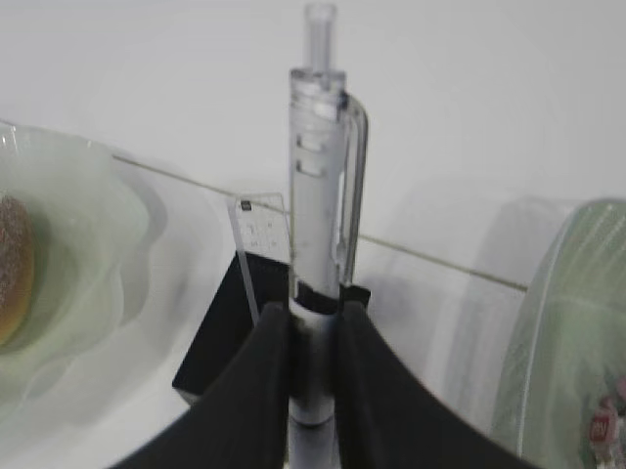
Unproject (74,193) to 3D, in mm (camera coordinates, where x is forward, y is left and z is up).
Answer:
(372, 185, 17)

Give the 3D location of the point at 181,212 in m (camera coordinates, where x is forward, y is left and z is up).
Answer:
(0.389, 0.108, 0.003)

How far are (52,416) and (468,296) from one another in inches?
11.28

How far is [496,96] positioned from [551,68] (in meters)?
0.07

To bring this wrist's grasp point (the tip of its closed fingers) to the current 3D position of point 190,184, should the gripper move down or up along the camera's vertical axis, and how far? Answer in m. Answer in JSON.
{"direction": "up", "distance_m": 0.052}

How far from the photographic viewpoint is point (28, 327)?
33.2 centimetres

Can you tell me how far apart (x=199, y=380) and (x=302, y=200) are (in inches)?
5.94

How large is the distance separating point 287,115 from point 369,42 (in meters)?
0.13

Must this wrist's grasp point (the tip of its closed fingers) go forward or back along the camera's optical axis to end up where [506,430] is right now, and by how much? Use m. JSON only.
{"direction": "forward", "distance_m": 0.116}

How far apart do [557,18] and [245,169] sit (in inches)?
14.46

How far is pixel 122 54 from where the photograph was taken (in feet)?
1.61

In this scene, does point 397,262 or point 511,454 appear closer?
point 511,454

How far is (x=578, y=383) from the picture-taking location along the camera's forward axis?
309 millimetres

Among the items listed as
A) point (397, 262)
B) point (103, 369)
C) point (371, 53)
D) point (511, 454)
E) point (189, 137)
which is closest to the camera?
point (511, 454)

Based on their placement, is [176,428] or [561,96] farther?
[561,96]

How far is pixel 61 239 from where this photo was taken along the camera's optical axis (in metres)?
0.37

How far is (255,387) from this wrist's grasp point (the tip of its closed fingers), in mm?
42

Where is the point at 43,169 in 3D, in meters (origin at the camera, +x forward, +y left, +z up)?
(0.371, 0.208, 0.036)

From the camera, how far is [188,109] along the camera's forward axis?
449 mm

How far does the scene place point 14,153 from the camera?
36.7cm

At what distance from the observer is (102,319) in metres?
0.33

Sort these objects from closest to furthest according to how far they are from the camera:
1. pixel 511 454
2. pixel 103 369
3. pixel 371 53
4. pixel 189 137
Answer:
pixel 511 454, pixel 103 369, pixel 189 137, pixel 371 53

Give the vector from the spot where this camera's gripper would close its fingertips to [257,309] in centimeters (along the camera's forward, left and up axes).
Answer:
(11.4, 2.7, -2.0)

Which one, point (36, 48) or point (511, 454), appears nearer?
point (511, 454)

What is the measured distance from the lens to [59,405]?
308 mm

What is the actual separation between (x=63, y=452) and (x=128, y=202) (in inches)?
6.30

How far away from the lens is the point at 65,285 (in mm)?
352
